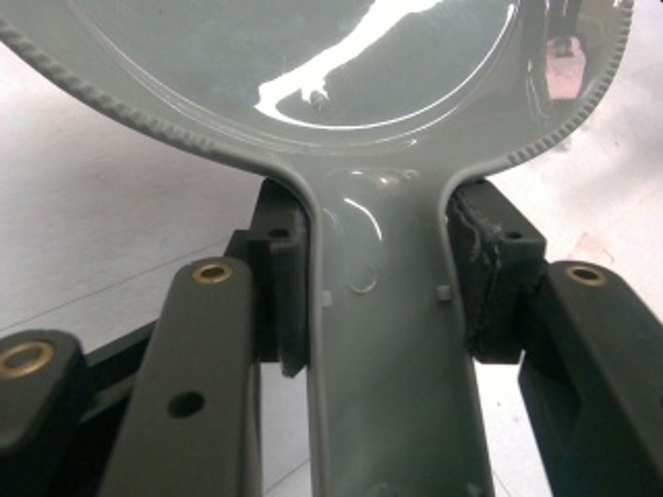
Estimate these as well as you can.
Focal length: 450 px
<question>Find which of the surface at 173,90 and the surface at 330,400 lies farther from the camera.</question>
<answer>the surface at 173,90</answer>
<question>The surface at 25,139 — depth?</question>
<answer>189 mm</answer>
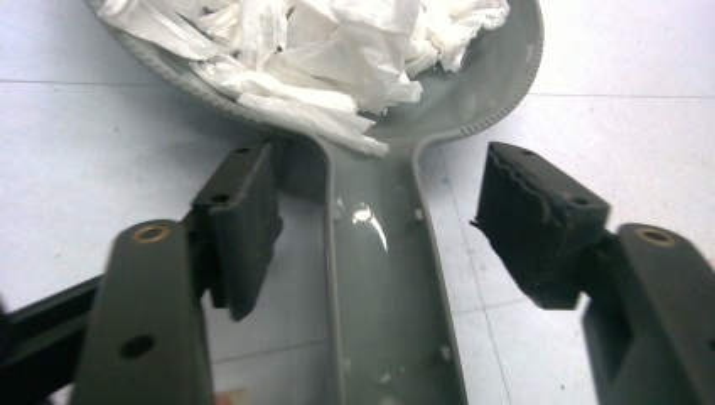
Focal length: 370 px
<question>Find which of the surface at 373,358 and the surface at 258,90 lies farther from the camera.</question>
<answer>the surface at 258,90</answer>
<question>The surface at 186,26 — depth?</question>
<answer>98 mm</answer>
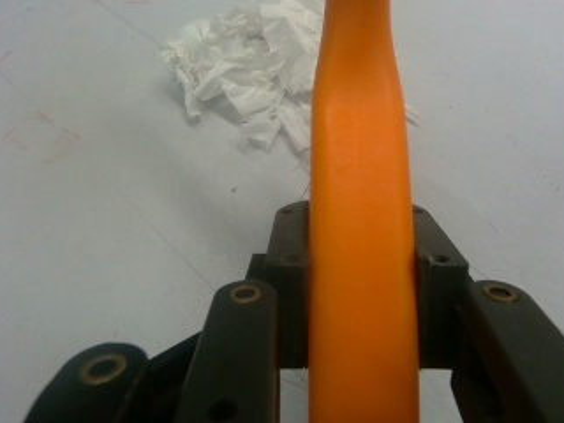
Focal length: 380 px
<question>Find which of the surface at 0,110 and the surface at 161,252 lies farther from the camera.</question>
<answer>the surface at 0,110</answer>
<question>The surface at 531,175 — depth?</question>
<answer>202 mm</answer>
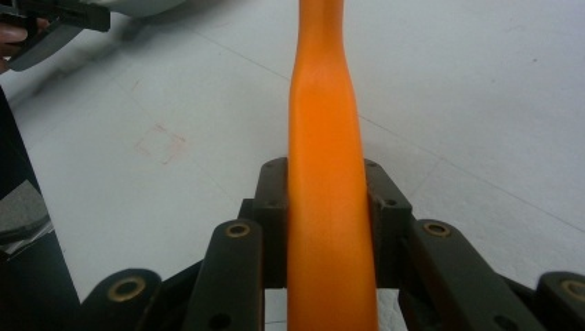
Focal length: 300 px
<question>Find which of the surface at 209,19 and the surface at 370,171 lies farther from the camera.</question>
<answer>the surface at 209,19</answer>
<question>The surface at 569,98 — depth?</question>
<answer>155 mm</answer>
